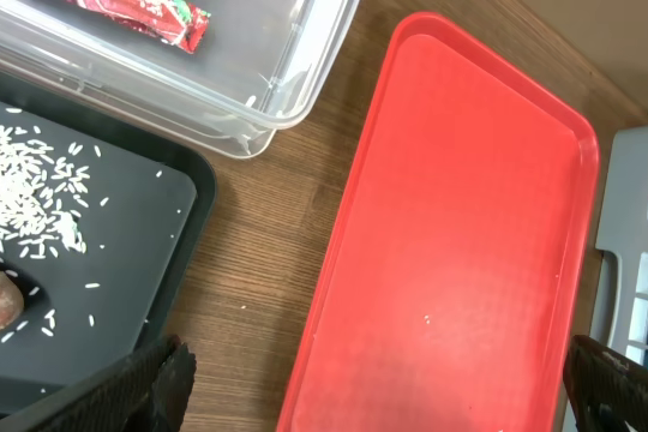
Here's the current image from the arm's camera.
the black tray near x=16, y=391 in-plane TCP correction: 21 cm to the left, 12 cm down
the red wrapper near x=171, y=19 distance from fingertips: 26 cm
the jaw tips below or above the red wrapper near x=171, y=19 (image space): below
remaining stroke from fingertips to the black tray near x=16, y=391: 8 cm
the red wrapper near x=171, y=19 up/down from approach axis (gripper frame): 8 cm up
